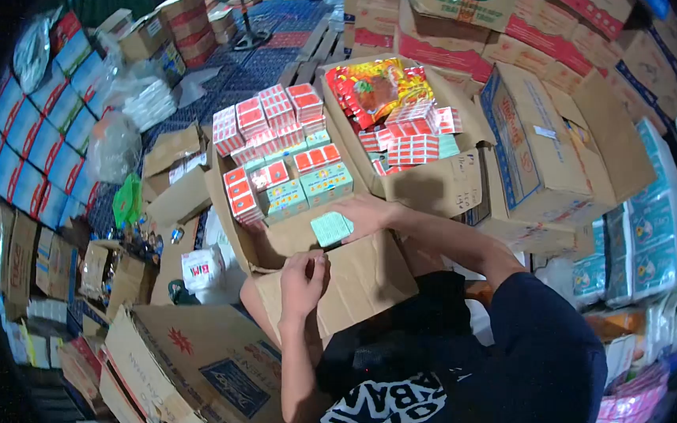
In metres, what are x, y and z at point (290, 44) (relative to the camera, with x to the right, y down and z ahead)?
(-0.439, -1.409, 1.685)

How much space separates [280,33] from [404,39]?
1.75 metres

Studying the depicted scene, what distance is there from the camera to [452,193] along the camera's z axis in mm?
547

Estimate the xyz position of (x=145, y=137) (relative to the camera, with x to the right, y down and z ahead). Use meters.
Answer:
(-1.457, -0.536, 1.333)

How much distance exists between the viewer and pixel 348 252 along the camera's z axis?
1.759 feet

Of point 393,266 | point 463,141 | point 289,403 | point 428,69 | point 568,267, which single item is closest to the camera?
point 289,403

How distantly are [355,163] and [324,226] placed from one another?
0.597ft

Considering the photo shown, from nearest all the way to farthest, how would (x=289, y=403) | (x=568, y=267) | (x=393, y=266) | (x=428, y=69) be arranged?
(x=289, y=403) → (x=393, y=266) → (x=428, y=69) → (x=568, y=267)

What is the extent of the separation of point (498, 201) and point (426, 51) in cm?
55.7

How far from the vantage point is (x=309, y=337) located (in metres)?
0.46

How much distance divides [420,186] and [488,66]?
0.67 metres

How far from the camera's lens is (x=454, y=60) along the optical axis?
689 mm

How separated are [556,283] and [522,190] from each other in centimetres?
84.7

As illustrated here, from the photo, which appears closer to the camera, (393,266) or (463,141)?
(393,266)

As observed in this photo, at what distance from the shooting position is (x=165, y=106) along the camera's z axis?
128.9 cm

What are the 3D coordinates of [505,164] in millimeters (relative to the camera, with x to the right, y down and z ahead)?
(501, -141, 600)

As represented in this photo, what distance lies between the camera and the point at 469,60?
680 mm

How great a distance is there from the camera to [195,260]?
0.88 m

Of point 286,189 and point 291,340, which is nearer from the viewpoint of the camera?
point 291,340

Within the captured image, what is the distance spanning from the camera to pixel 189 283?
84.8 centimetres

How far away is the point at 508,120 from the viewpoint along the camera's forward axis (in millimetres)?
575

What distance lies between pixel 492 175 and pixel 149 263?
4.801 feet
